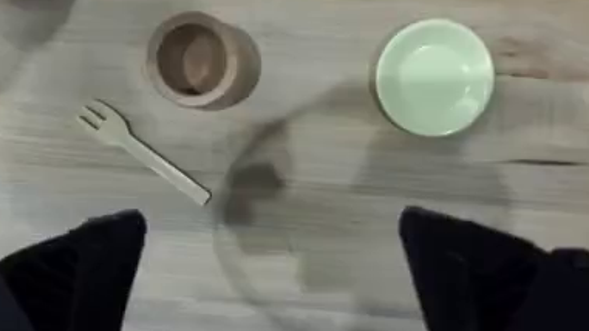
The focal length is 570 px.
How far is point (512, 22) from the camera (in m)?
0.394
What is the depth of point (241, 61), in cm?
35.7
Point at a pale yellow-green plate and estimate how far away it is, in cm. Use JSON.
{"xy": [435, 71], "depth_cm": 39.3}
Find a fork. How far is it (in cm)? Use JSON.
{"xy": [101, 119], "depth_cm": 41.4}
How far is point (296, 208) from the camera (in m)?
0.413
